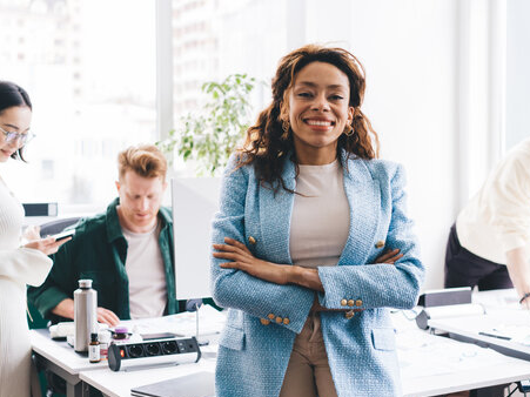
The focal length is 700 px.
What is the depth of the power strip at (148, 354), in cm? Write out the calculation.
Edge pixels: (107, 357), (200, 350)
Physical size ≈ 29.5 cm
Apparent size = sqrt((200 - 107)^2 + (357 - 350)^2) = 93 px
Distance = focal length * physical size / apparent size = 700 * 29.5 / 93 = 222.0 cm
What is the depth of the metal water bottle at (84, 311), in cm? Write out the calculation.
Edge pixels: (85, 278), (85, 353)
Physical size ≈ 24.0 cm
Apparent size = 353 - 278 = 75 px
Distance = focal length * physical size / apparent size = 700 * 24.0 / 75 = 224.0 cm
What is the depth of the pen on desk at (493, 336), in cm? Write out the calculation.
Edge pixels: (478, 332), (511, 339)
Physical size ≈ 12.0 cm
Apparent size = sqrt((511 - 478)^2 + (339 - 332)^2) = 34 px
Distance = focal length * physical size / apparent size = 700 * 12.0 / 34 = 247.1 cm
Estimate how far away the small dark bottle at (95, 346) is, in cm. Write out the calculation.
Edge pixels: (94, 332), (94, 363)
Physical size ≈ 9.6 cm
Apparent size = 363 - 332 = 31 px
Distance = focal length * physical size / apparent size = 700 * 9.6 / 31 = 216.8 cm
